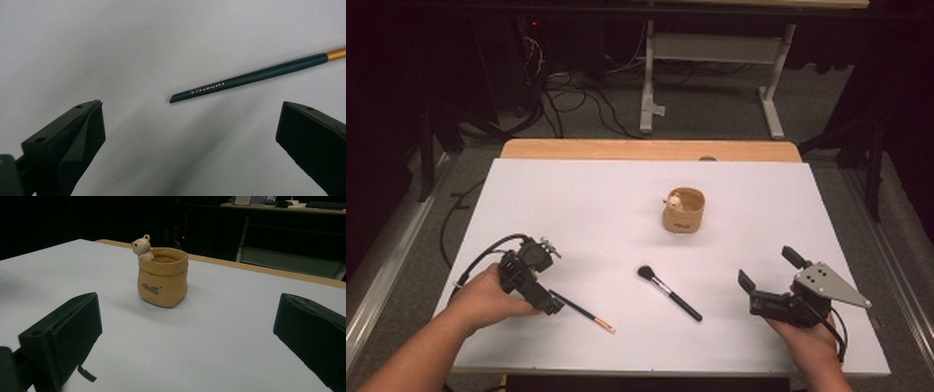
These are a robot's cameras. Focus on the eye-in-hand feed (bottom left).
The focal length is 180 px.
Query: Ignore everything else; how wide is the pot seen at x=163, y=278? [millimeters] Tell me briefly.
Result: Side to side, the width of the pot seen at x=163, y=278 is about 74 millimeters.
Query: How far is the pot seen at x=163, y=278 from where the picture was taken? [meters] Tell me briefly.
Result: From where the picture was taken, the pot seen at x=163, y=278 is about 0.256 meters away.
